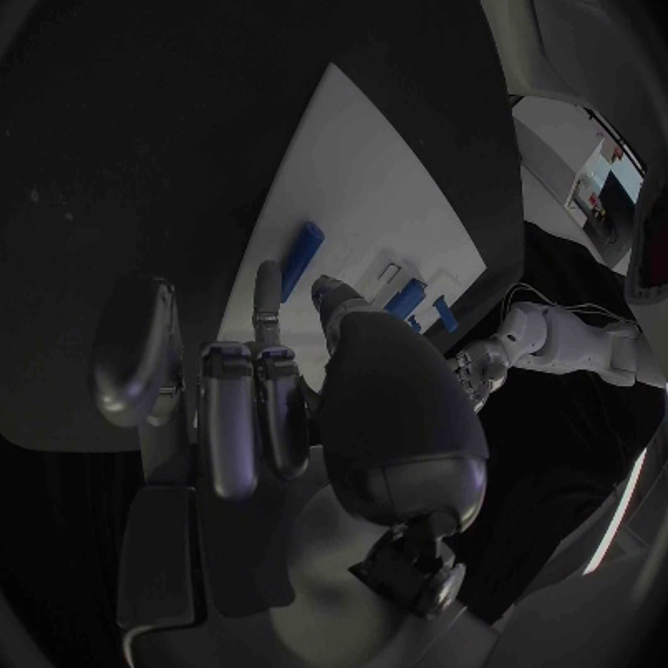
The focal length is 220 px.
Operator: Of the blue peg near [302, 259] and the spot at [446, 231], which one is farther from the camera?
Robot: The spot at [446, 231] is further away.
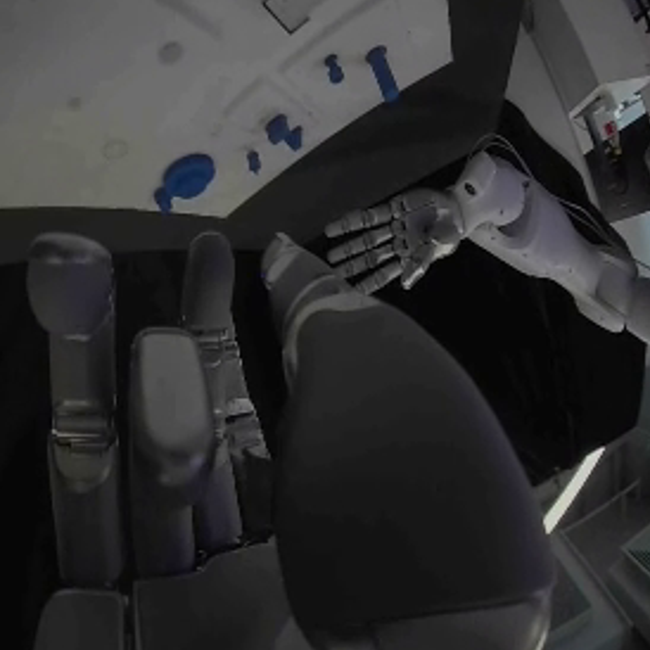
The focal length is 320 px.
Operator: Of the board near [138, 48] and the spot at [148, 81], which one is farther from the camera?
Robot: The spot at [148, 81] is further away.
